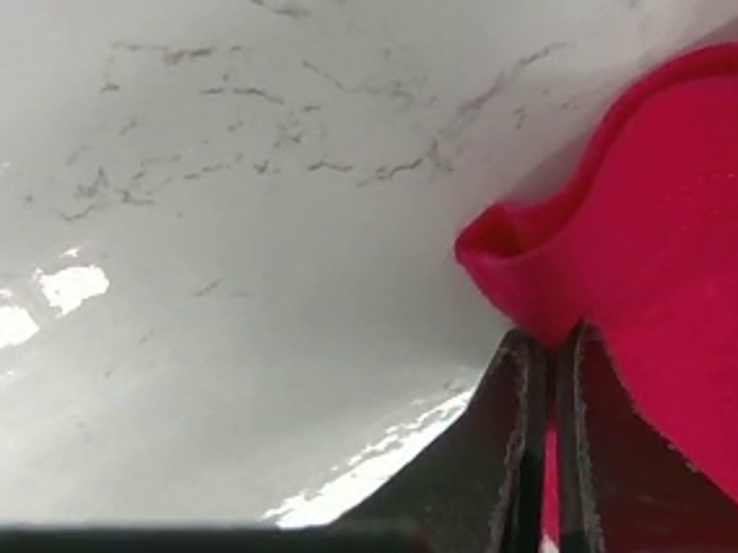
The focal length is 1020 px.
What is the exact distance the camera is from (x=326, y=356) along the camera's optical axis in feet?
0.477

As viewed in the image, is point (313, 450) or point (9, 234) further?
point (313, 450)

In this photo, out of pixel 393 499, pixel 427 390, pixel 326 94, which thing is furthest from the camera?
pixel 427 390

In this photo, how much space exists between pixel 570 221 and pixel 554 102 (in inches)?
0.64

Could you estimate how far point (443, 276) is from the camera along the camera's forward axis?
5.62 inches

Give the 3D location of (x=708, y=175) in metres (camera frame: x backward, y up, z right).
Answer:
(-0.139, 0.014, 0.048)

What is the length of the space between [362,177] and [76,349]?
4.2 cm

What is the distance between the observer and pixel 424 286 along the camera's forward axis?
143 mm

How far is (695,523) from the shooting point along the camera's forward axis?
7.6cm

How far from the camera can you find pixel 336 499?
0.158m

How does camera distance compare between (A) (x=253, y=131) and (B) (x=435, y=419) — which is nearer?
(A) (x=253, y=131)

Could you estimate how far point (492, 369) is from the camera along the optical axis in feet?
0.405

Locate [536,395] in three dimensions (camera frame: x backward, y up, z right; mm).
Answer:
(-116, -14, 19)

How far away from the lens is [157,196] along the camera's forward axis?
0.130 meters

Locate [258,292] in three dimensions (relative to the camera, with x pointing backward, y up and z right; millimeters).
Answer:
(-139, -2, -14)

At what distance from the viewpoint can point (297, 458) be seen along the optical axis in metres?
0.153

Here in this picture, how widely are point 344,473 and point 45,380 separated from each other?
44 millimetres

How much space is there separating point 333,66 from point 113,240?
0.034m

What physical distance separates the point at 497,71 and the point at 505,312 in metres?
0.034

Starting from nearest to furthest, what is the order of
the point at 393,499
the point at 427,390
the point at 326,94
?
the point at 393,499, the point at 326,94, the point at 427,390

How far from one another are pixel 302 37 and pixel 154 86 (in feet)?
0.059

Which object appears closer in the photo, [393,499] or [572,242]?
[393,499]

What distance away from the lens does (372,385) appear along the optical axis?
0.489 feet
